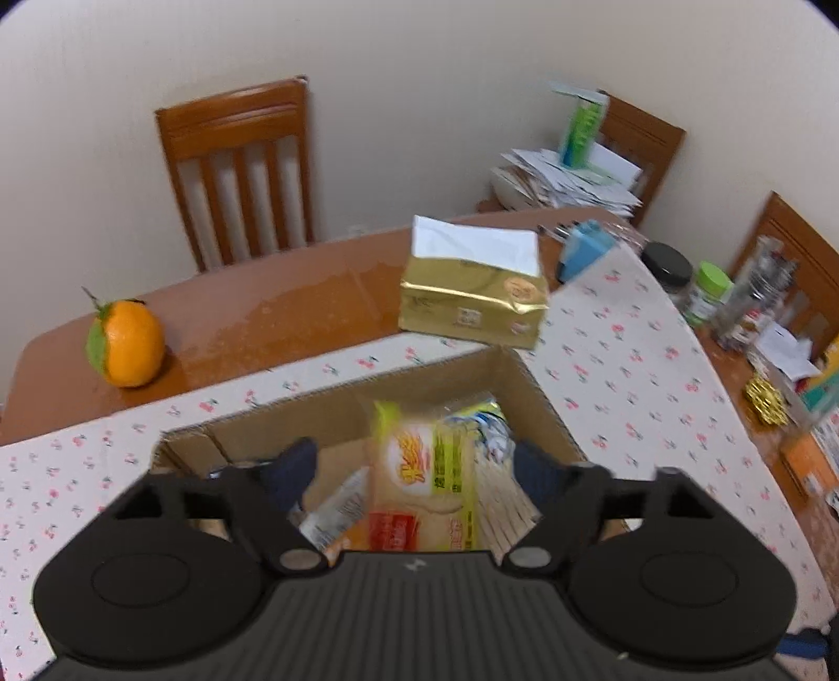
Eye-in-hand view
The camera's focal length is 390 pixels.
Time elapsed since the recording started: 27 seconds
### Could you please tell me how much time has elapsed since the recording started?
27 seconds

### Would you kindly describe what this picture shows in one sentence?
A black gripper is positioned over an open cardboard box of packaged items on a wooden table partly covered by a floral cloth, with various household things and chairs around it.

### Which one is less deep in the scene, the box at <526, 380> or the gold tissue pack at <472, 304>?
The box.

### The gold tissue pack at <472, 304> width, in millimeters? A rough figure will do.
Approx. 131 millimetres.

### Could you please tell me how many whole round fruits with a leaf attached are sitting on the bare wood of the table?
Just one

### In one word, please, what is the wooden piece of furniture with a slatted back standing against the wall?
Chair

